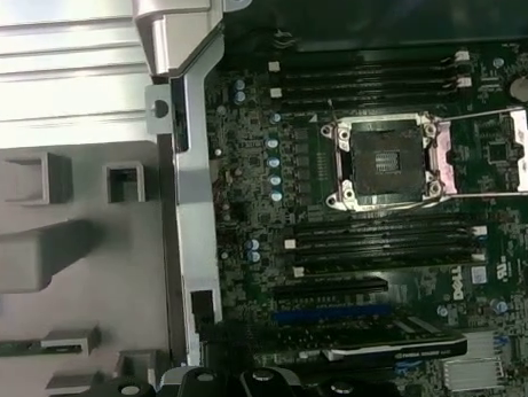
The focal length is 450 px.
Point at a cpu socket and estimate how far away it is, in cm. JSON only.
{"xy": [391, 156], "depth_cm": 35.9}
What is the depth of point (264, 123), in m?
0.360
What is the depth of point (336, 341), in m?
0.296
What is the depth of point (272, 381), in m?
0.112
